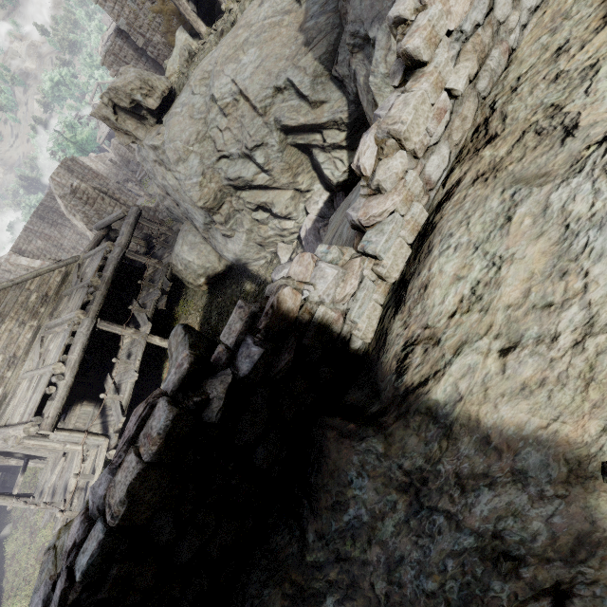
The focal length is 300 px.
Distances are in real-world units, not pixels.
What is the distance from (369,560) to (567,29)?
8.95 ft

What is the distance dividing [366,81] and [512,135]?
19.2 ft

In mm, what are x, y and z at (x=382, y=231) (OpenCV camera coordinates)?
(403, -365, 1545)

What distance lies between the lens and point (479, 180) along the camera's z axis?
1508 mm

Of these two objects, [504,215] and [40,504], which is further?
[40,504]

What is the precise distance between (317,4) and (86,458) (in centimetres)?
1755

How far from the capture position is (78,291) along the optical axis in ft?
46.0

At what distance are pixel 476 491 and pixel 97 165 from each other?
217 feet

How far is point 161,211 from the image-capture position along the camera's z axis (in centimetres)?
2419

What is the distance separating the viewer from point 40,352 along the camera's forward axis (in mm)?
12719

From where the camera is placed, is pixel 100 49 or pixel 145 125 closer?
pixel 145 125

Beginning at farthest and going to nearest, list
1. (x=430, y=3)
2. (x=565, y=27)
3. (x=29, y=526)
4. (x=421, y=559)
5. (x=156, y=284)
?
(x=29, y=526)
(x=156, y=284)
(x=565, y=27)
(x=430, y=3)
(x=421, y=559)

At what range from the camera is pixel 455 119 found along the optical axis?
163 centimetres

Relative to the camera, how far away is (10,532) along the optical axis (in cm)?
2416

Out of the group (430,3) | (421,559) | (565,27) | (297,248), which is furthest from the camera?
(297,248)

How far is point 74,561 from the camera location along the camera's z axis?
1.15 meters

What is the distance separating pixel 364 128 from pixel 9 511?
40.3m

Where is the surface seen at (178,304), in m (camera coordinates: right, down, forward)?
(-7.31, 0.08, 17.78)

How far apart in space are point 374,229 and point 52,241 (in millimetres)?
45075

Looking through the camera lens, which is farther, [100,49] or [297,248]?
[100,49]

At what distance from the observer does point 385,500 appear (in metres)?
1.22

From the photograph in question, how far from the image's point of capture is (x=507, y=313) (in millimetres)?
1211

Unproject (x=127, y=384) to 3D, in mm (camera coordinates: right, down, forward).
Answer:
(-7568, 3488, 13055)
